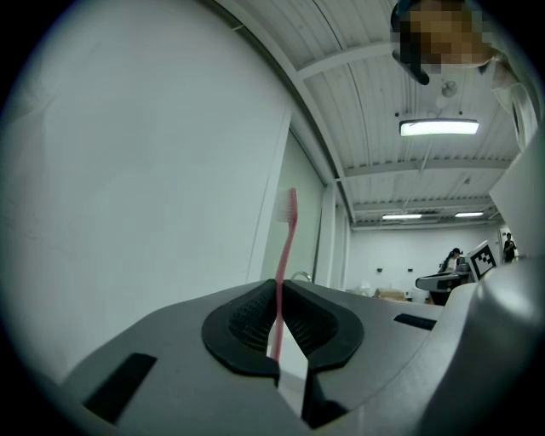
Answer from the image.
### In terms of depth, which comes first from the camera: the spot at 321,190 or the spot at 304,268?
The spot at 304,268

### Tell me which of the spot at 375,226 and the spot at 373,132 is more distant from the lens.
The spot at 375,226

### How far does the spot at 341,169 lie from the point of view of this shot in m?
2.05 m

### what is distance of the spot at 354,177 to the camera
In m, please.
2.15 m

### Estimate depth: the spot at 376,149. In m, please.
1.63 m

